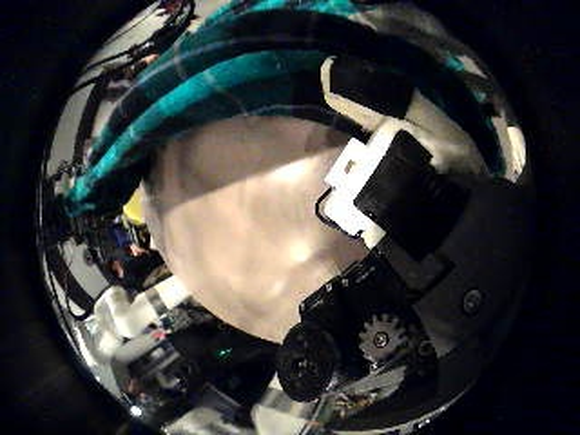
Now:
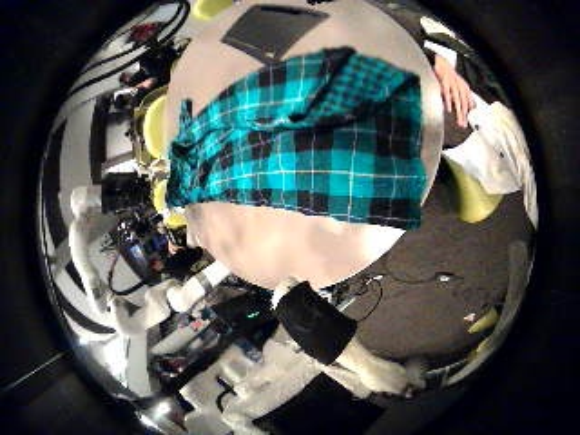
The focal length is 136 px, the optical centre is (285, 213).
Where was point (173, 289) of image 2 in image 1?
[118, 307]
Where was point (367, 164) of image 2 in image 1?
moved
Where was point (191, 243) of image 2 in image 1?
[153, 248]
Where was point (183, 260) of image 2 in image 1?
[145, 264]
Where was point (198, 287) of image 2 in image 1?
[148, 308]
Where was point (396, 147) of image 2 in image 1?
moved
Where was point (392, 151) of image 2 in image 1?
moved
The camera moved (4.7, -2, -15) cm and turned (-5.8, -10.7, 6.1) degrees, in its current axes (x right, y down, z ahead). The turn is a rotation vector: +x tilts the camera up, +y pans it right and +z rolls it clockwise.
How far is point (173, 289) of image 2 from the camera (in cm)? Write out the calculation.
Same point in image 1: (118, 307)
Lens distortion: too large to triangulate
Depth by eye ≈ 42.2 cm
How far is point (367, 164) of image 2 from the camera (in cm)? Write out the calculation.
Same point in image 1: it moved, so can't triangulate
Depth by eye ≈ 11.2 cm
